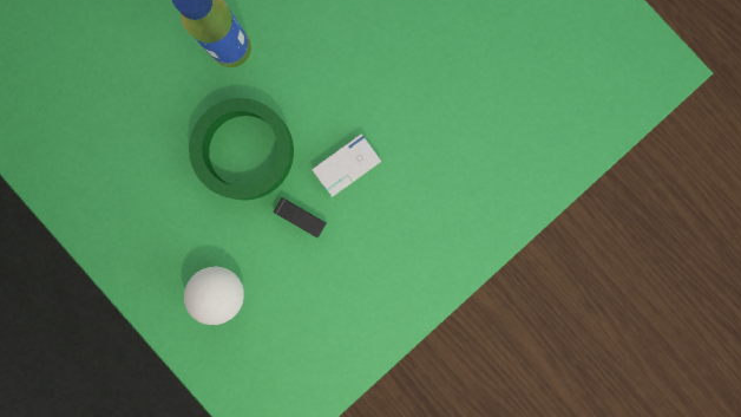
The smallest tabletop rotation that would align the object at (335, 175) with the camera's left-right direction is 36 degrees.
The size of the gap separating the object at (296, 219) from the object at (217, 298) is 2.8 inches.
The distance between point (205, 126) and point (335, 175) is 5.5 inches.
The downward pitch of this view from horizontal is 88 degrees.
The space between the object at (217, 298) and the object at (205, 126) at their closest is 2.7 inches.
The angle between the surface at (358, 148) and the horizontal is 0 degrees.
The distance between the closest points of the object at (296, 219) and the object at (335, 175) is 1.0 inches.
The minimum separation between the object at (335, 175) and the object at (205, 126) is 0.9 inches.
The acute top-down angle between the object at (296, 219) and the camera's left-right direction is 30 degrees.
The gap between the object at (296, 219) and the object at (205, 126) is 0.5 inches.
